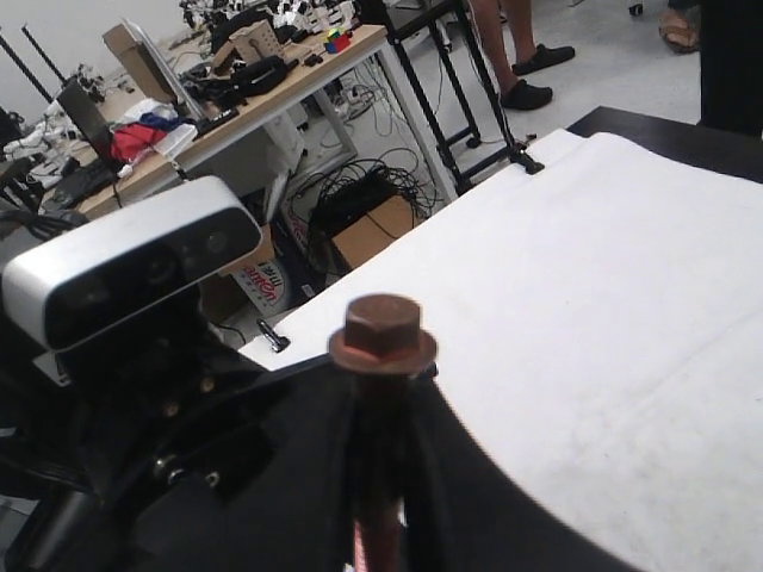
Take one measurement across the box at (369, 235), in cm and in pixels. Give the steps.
Physical size ≈ 28.8 cm
Endpoints: (342, 255), (410, 207)
Apparent size = sqrt((410 - 342)^2 + (255 - 207)^2) = 83 px
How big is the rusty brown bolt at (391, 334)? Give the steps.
Physical size ≈ 1.8 cm
Endpoints: (334, 334), (428, 334)
Apparent size = 428 - 334 = 94 px
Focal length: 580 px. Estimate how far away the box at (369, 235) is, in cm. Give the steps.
Distance from the camera = focal length * physical size / apparent size = 580 * 28.8 / 83 = 201.3 cm
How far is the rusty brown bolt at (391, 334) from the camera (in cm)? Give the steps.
Distance from the camera = focal length * physical size / apparent size = 580 * 1.8 / 94 = 11.1 cm
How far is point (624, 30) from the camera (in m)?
2.760
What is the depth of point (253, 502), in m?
0.074
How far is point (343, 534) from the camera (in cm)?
9.6
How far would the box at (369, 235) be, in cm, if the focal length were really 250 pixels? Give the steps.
Distance from the camera = focal length * physical size / apparent size = 250 * 28.8 / 83 = 86.7 cm
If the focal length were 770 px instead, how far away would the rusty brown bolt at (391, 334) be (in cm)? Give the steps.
Distance from the camera = focal length * physical size / apparent size = 770 * 1.8 / 94 = 14.7 cm
